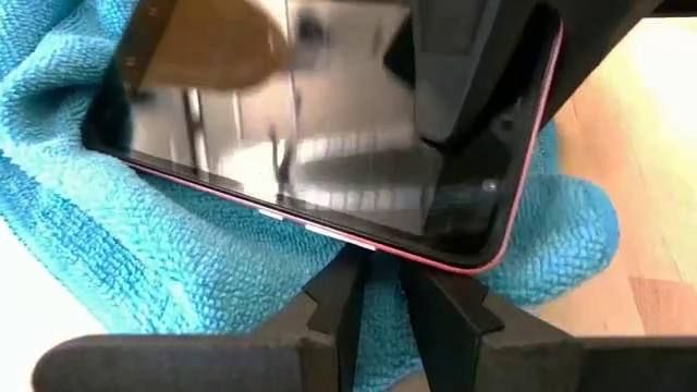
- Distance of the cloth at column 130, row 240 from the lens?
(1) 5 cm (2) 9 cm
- (2) 9 cm
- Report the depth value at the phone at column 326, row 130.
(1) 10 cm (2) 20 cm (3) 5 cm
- (1) 10 cm
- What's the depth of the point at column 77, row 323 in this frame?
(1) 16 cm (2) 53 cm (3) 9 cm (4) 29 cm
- (3) 9 cm
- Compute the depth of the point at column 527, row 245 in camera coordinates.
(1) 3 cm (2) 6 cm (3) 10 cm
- (3) 10 cm
